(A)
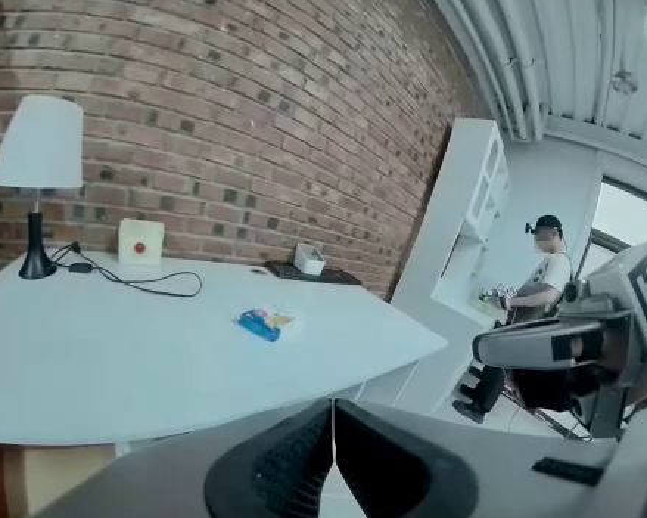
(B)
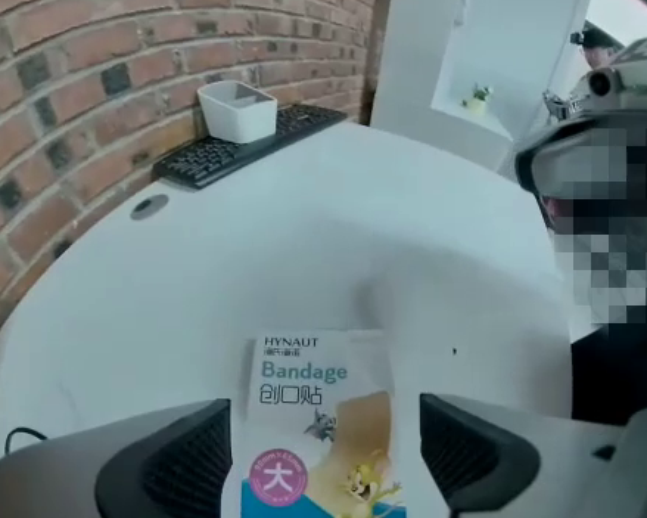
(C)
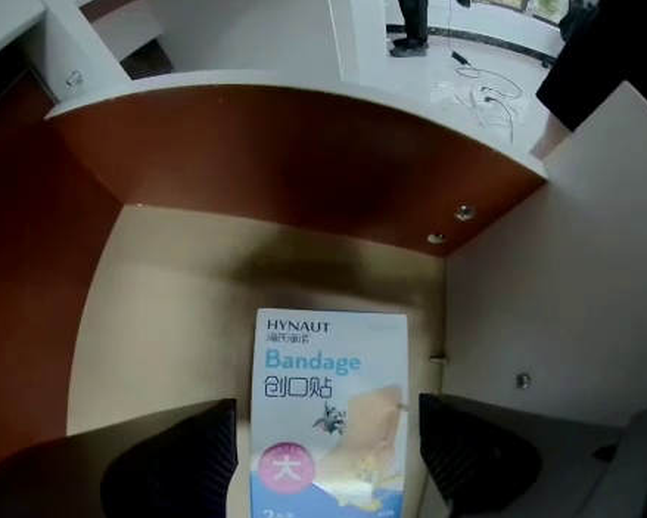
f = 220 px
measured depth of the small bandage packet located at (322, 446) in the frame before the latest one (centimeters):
9.5
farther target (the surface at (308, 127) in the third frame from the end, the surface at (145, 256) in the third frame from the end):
surface at (308, 127) in the third frame from the end
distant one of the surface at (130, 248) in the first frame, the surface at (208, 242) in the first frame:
surface at (208, 242) in the first frame
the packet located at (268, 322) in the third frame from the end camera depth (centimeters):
42.6
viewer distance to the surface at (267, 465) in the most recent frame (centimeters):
6.5
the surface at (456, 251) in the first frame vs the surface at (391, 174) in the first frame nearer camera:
surface at (391, 174) in the first frame
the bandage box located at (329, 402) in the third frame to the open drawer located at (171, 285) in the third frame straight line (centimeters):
12.5
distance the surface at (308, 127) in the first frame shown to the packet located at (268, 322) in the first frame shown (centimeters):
73.8
